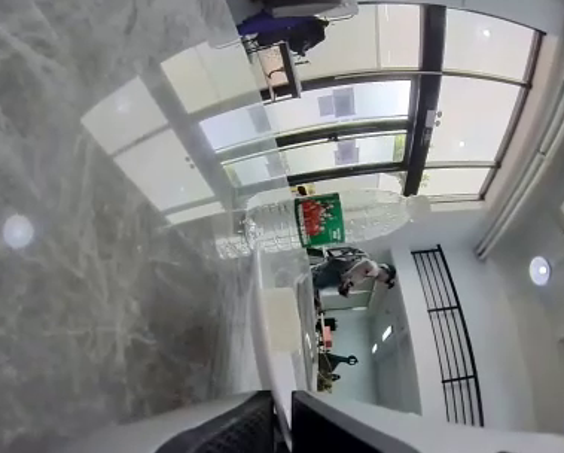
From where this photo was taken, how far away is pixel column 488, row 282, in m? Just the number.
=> 3.961
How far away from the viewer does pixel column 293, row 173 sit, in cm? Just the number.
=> 430.2
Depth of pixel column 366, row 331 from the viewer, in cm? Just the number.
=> 539.1
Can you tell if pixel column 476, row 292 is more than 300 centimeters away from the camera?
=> Yep
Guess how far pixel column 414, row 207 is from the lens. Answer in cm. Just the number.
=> 26.9
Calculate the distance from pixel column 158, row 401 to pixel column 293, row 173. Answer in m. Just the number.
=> 4.355
